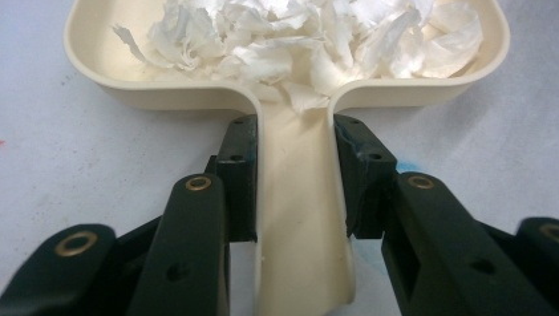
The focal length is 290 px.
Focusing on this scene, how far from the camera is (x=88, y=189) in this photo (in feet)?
0.411

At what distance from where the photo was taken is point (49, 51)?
141 mm

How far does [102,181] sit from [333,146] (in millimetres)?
103

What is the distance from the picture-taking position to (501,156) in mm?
132

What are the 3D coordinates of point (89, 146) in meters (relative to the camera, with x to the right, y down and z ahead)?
(-0.086, -0.005, 0.130)

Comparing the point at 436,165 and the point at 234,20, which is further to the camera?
the point at 436,165

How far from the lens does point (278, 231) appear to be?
90 millimetres

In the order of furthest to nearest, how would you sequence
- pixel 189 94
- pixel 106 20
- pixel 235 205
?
pixel 106 20
pixel 189 94
pixel 235 205

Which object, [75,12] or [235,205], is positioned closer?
[235,205]

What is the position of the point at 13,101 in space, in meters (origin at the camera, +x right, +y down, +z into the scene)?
(-0.125, -0.027, 0.134)

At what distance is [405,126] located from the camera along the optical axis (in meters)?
0.134

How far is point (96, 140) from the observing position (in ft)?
0.428

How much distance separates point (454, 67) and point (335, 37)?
47 mm

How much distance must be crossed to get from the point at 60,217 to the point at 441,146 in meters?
0.171

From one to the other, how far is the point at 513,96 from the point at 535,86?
0.013 m

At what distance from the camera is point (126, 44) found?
0.115m

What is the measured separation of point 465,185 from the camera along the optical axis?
128mm

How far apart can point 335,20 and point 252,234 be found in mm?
77

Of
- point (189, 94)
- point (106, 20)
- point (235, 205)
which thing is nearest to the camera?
point (235, 205)

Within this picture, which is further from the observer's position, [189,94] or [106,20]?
[106,20]

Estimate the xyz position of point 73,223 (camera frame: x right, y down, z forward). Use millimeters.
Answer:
(-88, 28, 121)

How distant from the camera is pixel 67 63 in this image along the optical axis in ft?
0.459

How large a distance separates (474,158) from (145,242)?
0.453ft
